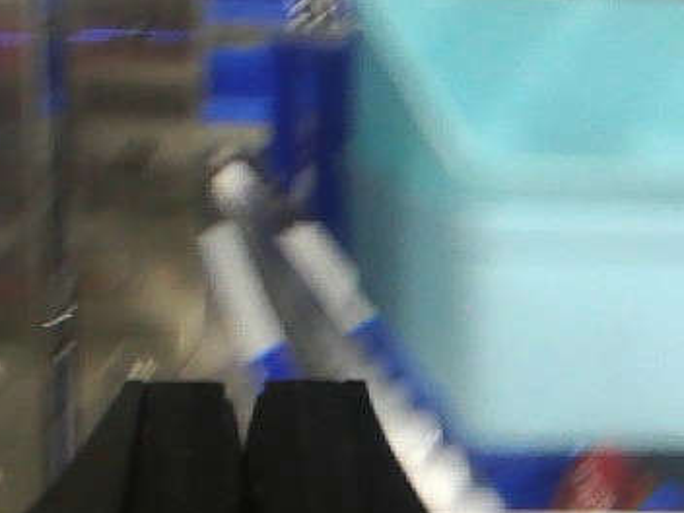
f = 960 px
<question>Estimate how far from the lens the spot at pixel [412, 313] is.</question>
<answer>44.2 centimeters</answer>
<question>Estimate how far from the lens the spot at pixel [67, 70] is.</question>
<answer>32.1 centimeters</answer>
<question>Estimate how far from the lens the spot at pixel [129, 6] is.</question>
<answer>31.9 centimeters</answer>
